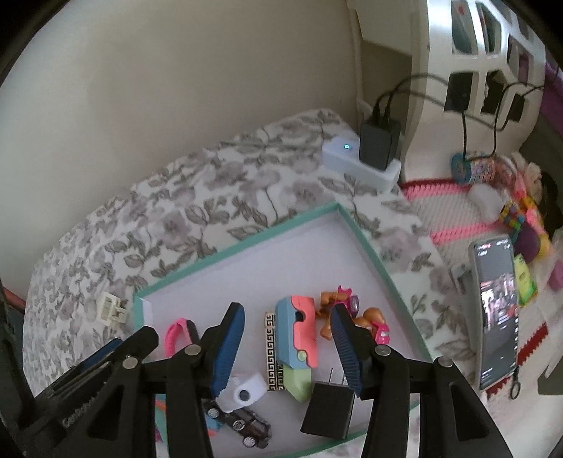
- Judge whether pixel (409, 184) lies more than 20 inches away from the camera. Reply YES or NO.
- NO
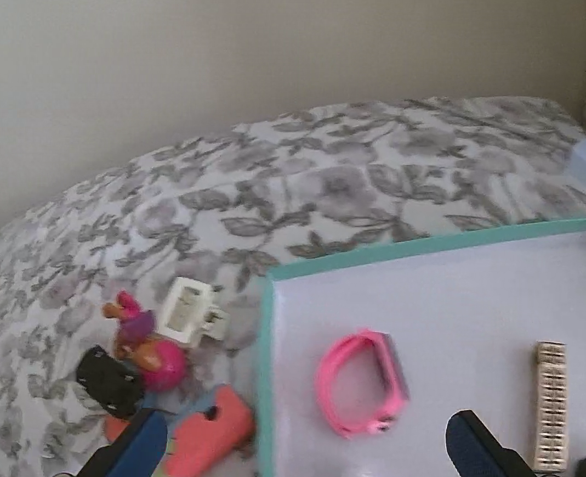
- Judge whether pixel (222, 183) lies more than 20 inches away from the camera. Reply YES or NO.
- NO
